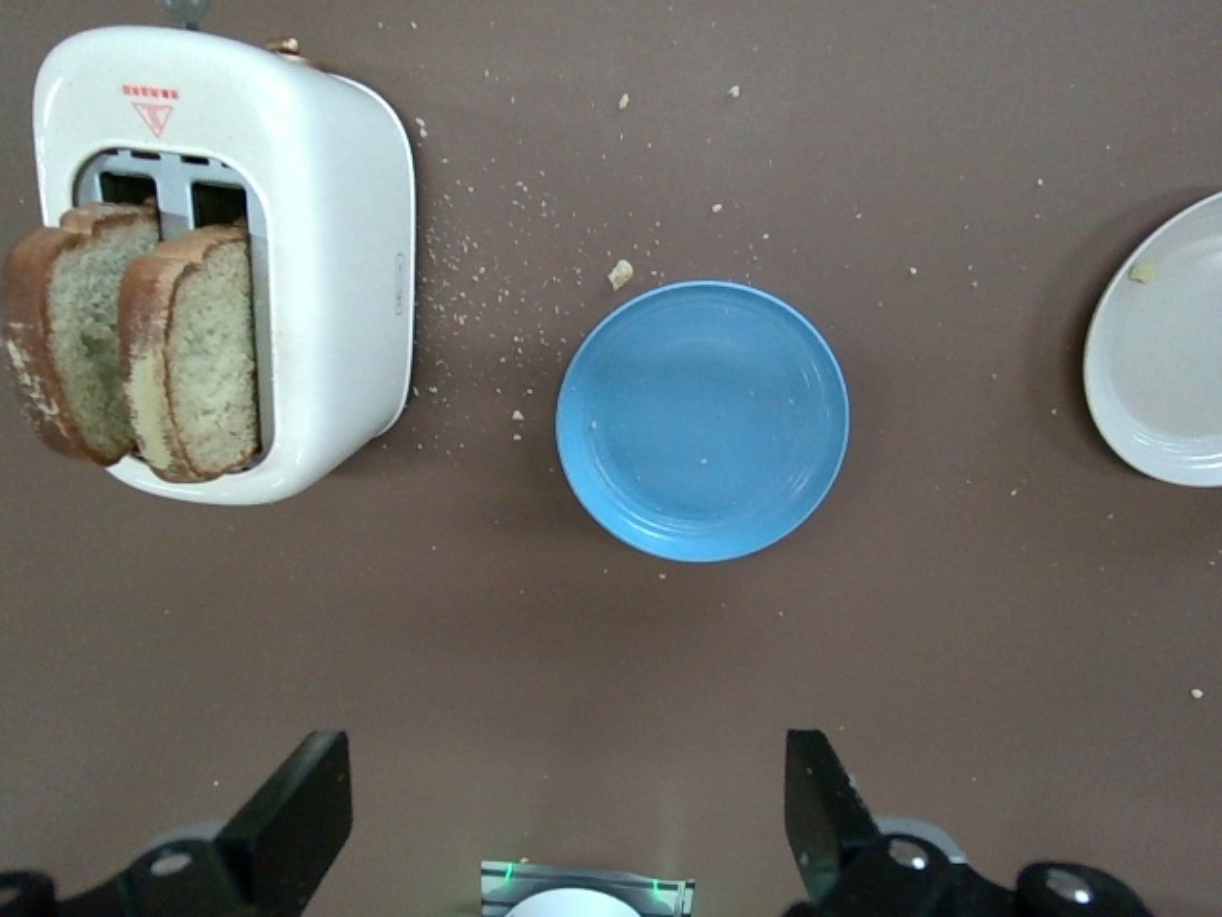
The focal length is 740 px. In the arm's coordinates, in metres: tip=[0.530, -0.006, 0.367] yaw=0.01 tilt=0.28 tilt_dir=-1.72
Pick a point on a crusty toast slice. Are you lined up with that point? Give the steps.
Crusty toast slice: at (62, 272)
Where the gripper would land: (624, 369)
Gap right in the picture ≈ -0.213 m
Gap up in the picture ≈ 0.090 m
Picture right, in the arm's axes = (cos(yaw), sin(yaw)) = (cos(0.01), sin(0.01)) = (1.000, 0.010)
Picture up, in the arm's axes = (-sin(yaw), cos(yaw)) = (-0.010, 1.000)
Move = gap right · picture right + gap up · picture up = -0.213 · (1.000, 0.010) + 0.090 · (-0.010, 1.000) = (-0.214, 0.088) m
Goal = tip + move = (0.530, -0.006) + (-0.214, 0.088) = (0.316, 0.082) m
Distance to move = √((-0.214)² + 0.088²) = 0.231 m
Lined up (within 0.02 m)? 0.231 ≥ 0.02, so no
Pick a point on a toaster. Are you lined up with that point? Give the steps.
Toaster: at (222, 128)
Where the gripper would land: (624, 369)
Gap right in the picture ≈ -0.168 m
Gap up in the picture ≈ 0.145 m
Picture right, in the arm's axes = (cos(yaw), sin(yaw)) = (cos(0.01), sin(0.01)) = (1.000, 0.010)
Picture up, in the arm's axes = (-sin(yaw), cos(yaw)) = (-0.010, 1.000)
Move = gap right · picture right + gap up · picture up = -0.168 · (1.000, 0.010) + 0.145 · (-0.010, 1.000) = (-0.169, 0.143) m
Goal = tip + move = (0.530, -0.006) + (-0.169, 0.143) = (0.361, 0.137) m
Distance to move = √((-0.169)² + 0.143²) = 0.221 m
Lined up (within 0.02 m)? 0.221 ≥ 0.02, so no
